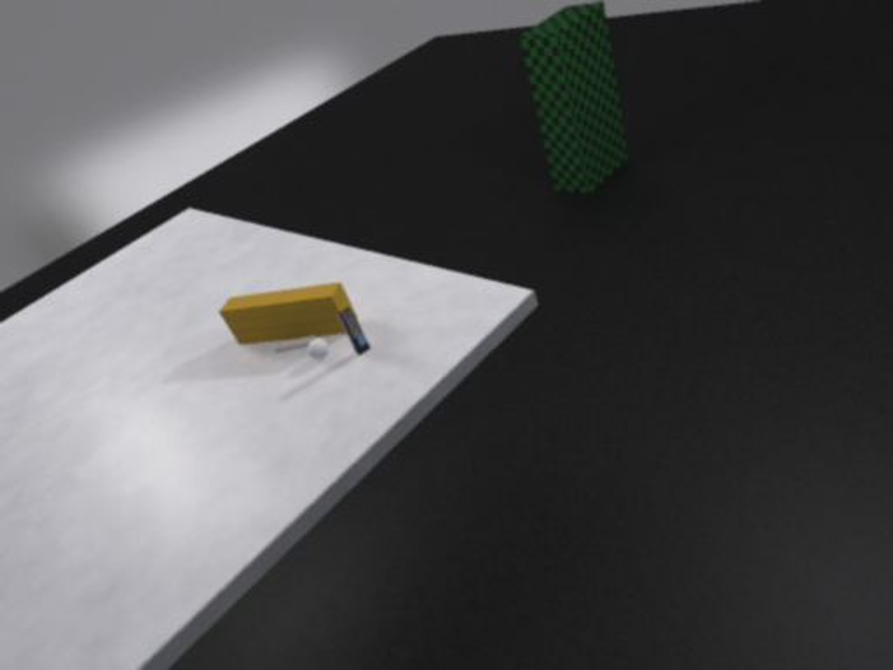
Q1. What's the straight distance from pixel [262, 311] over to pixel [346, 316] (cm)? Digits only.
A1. 18

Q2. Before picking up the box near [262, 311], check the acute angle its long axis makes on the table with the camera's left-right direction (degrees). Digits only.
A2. 14

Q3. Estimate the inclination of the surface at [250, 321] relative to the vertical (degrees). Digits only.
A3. 0

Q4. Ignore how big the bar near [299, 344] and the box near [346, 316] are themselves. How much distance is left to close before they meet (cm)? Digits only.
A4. 9

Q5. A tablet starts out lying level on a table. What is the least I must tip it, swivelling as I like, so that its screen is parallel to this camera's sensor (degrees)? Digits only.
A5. 55

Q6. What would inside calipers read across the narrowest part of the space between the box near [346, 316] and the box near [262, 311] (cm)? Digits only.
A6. 5

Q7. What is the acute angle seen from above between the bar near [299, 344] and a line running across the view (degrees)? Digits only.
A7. 5

